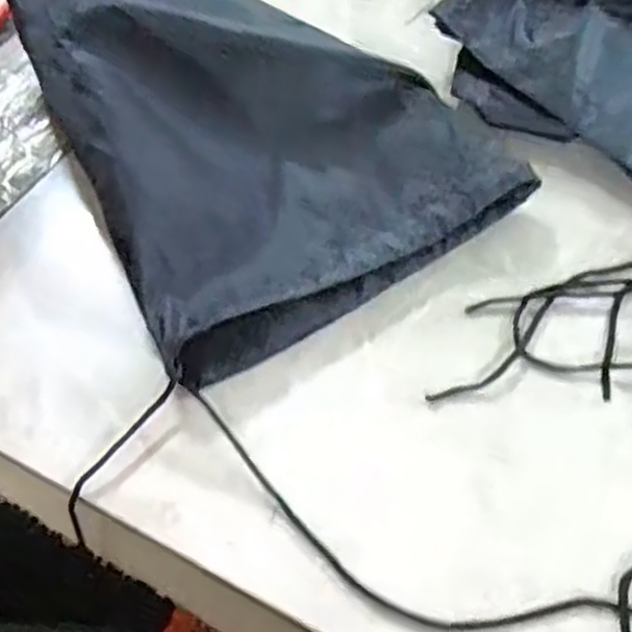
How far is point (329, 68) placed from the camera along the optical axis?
1.698 ft

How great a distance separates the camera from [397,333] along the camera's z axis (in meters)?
0.45

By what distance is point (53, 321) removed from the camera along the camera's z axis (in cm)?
45.3

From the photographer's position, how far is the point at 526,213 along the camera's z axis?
19.87 inches

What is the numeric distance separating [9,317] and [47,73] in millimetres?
180

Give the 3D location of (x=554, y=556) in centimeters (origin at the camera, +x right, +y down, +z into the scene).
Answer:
(11.8, 11.9, 37.3)

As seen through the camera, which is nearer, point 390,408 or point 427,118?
point 390,408

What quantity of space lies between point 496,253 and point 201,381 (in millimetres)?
209

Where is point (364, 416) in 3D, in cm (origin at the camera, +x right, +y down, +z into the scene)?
(2.7, 5.7, 41.9)

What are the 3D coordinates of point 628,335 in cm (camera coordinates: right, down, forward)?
(18.6, 1.2, 44.9)

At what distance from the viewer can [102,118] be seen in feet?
1.60

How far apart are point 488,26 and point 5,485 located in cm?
48.4

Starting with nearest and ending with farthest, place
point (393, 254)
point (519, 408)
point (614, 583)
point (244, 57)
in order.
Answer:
point (614, 583)
point (519, 408)
point (393, 254)
point (244, 57)

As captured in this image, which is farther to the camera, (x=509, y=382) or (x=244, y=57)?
(x=244, y=57)

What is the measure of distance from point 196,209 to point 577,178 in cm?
26.5

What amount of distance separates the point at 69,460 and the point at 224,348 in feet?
0.35

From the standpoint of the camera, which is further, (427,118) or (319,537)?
(427,118)

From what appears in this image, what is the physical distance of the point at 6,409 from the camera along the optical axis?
1.372ft

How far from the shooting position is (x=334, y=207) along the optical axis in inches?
18.69

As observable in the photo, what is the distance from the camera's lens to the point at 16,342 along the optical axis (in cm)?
44.3

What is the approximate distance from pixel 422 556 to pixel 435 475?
0.147 ft

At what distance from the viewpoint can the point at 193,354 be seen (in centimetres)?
42.3

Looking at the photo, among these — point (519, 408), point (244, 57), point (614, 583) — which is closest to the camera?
point (614, 583)
